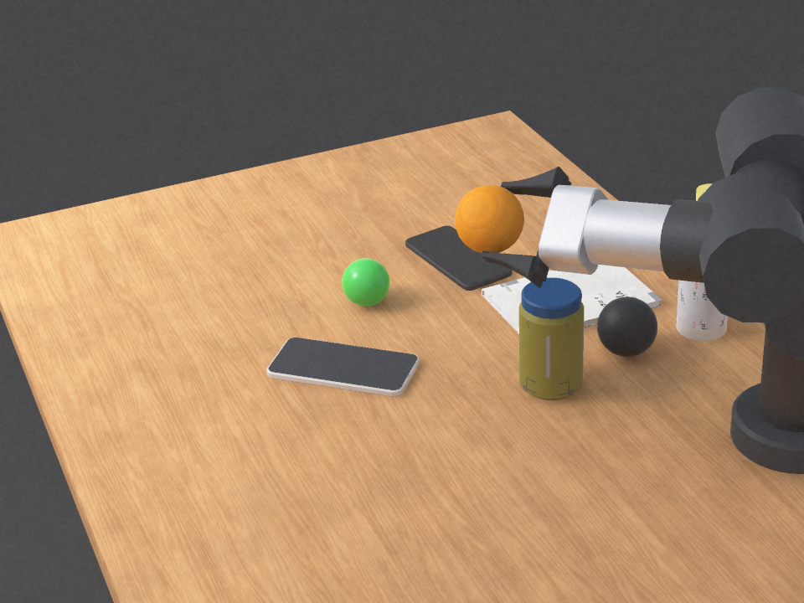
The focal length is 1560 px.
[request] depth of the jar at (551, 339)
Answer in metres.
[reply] 1.63 m
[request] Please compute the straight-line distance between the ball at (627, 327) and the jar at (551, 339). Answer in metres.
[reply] 0.11 m
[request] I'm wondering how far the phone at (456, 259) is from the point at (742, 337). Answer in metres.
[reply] 0.37 m
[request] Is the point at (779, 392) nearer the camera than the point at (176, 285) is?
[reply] Yes
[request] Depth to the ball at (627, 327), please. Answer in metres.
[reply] 1.70 m
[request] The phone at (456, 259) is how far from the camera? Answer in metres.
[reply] 1.93 m
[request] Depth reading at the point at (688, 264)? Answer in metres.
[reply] 1.36 m
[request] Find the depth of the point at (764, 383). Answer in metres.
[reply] 1.56 m
